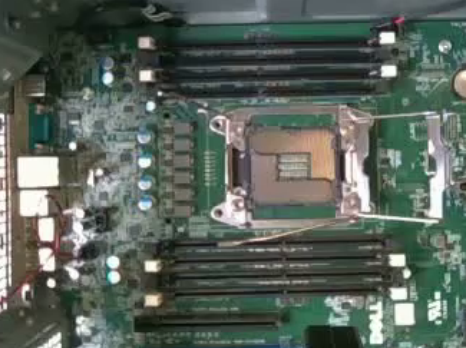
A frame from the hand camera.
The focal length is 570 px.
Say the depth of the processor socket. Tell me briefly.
Somewhere near 35.6cm.
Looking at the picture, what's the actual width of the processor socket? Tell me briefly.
Something like 8.6cm.
